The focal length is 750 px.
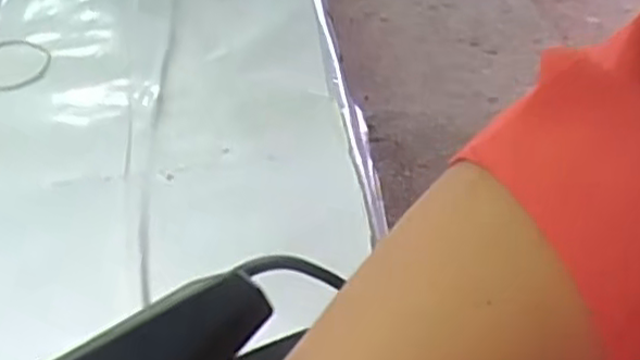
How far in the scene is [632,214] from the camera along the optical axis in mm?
223

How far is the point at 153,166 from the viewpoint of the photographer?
0.41 meters

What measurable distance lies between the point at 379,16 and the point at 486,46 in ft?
0.55

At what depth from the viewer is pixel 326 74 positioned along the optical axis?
1.490 feet

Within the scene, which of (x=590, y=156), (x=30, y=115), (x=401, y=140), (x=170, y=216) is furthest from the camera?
(x=401, y=140)

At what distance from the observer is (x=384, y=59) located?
114.6cm

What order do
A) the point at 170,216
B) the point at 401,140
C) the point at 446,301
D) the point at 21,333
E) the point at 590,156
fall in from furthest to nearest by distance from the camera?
the point at 401,140, the point at 170,216, the point at 21,333, the point at 590,156, the point at 446,301

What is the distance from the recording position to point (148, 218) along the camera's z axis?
15.05 inches

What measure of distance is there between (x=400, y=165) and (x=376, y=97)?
0.12 metres

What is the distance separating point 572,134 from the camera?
23.2cm

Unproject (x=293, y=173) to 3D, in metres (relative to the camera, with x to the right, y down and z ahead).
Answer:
(-0.014, -0.004, 0.404)

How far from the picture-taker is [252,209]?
0.39m

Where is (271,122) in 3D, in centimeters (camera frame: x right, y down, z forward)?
(-2.8, -3.3, 43.1)

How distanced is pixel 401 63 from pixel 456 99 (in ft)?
0.33

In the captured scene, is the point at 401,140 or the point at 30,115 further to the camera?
the point at 401,140

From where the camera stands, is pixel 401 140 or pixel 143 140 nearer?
pixel 143 140

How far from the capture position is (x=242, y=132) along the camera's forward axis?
1.400 feet

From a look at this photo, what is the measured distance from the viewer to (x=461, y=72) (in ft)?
3.75

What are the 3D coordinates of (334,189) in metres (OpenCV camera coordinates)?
(0.007, 0.005, 0.390)

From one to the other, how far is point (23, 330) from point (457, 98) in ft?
2.97

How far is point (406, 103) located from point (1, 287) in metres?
0.88

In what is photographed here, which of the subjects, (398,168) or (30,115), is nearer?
(30,115)

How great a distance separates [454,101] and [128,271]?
2.848 feet
